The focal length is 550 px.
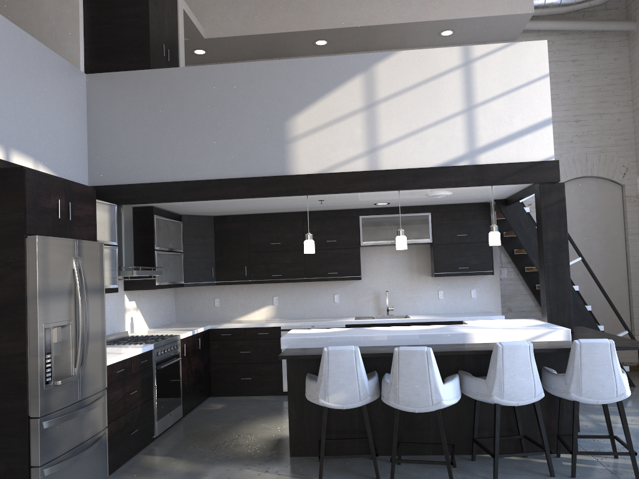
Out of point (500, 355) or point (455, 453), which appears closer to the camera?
point (500, 355)

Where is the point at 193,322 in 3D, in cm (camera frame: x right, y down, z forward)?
(-167, 99, 733)

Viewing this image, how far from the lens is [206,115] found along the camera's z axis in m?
5.25

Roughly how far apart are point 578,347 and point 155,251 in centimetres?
425

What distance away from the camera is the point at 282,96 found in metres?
5.19

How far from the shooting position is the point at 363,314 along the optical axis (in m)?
7.35

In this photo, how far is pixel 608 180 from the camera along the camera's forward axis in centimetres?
764

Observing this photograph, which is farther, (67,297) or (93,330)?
(93,330)

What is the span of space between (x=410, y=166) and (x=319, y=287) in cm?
281

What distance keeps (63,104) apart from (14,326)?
2.45 m

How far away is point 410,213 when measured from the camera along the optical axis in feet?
23.0

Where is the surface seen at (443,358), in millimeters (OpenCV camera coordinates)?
(989, 881, 4395)

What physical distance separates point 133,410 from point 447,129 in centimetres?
367

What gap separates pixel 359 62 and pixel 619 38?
182 inches

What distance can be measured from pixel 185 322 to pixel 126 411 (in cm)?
295

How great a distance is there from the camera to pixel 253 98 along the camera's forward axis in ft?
17.1

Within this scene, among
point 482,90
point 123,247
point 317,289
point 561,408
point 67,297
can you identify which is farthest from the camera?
point 317,289

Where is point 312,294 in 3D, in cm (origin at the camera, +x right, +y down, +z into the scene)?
(-10, 63, 742)

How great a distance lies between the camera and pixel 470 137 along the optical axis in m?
5.02

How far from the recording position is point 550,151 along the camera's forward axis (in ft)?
16.3

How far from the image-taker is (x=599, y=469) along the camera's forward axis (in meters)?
3.92

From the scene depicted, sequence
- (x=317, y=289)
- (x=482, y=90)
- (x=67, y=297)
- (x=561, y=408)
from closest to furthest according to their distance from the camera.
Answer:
(x=67, y=297)
(x=561, y=408)
(x=482, y=90)
(x=317, y=289)

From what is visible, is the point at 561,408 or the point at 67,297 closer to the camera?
the point at 67,297
